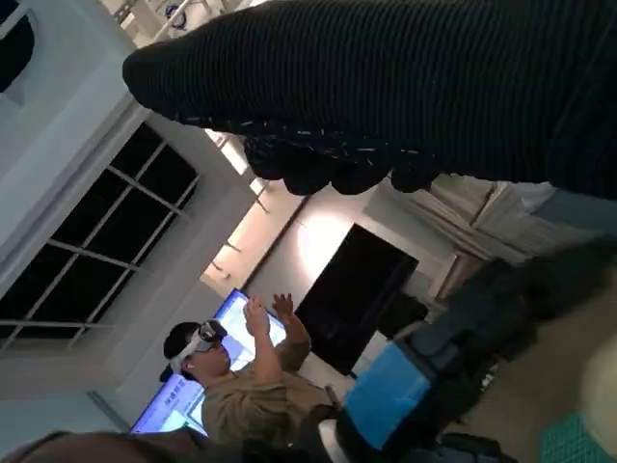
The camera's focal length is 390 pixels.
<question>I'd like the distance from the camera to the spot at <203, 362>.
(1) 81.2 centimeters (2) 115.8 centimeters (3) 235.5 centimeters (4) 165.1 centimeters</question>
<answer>2</answer>
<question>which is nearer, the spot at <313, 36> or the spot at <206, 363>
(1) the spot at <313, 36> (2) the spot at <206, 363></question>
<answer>1</answer>
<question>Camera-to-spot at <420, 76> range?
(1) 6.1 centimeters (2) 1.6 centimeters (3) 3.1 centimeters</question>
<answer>1</answer>
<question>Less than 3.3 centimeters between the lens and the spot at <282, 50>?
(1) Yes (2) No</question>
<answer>2</answer>
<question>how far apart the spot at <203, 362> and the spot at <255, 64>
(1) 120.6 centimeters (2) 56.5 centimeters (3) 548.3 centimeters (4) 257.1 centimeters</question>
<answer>1</answer>
